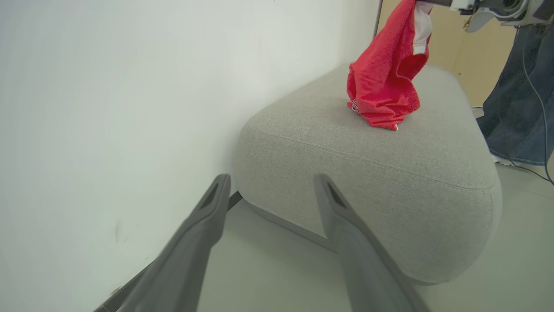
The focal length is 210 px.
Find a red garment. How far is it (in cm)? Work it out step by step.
Pixel: (391, 61)
Edges: (359, 57), (421, 68)
Span in the image = sqrt((421 - 359)^2 + (68 - 57)^2) = 63 px
Actual span ≈ 11.0 cm
Depth = focal length * actual span / span in the image = 210 * 11.0 / 63 = 36.7 cm
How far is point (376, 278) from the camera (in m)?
0.058
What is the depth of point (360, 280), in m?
0.063
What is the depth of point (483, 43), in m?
1.314
